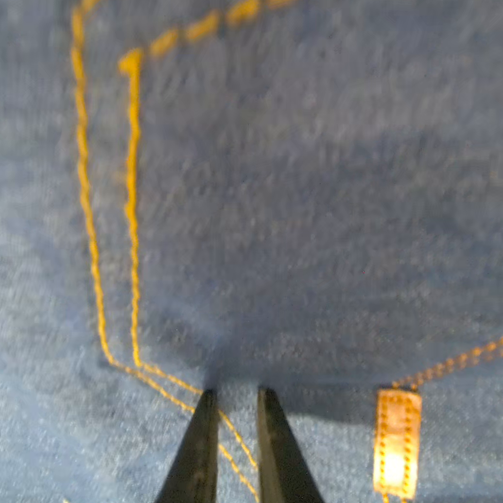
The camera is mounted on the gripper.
With respect to the fingers, the small tan tag at pixel (400, 404) is located on the right.
The camera sees the small tan tag at pixel (400, 404) at a depth of 3 inches.
